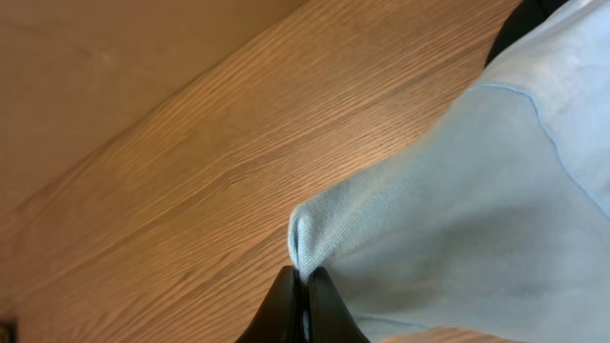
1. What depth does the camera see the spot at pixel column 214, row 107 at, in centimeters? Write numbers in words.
Forty-five centimetres.
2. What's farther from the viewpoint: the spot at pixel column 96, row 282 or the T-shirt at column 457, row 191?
The spot at pixel column 96, row 282.
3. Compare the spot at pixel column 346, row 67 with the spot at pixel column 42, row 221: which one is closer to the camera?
The spot at pixel column 346, row 67.
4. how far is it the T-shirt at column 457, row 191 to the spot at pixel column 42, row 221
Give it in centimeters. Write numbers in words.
Sixty-nine centimetres.
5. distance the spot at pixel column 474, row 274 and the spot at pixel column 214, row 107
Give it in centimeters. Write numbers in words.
Thirty-nine centimetres.
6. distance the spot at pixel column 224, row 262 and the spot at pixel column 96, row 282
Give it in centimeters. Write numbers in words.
Twenty-five centimetres.
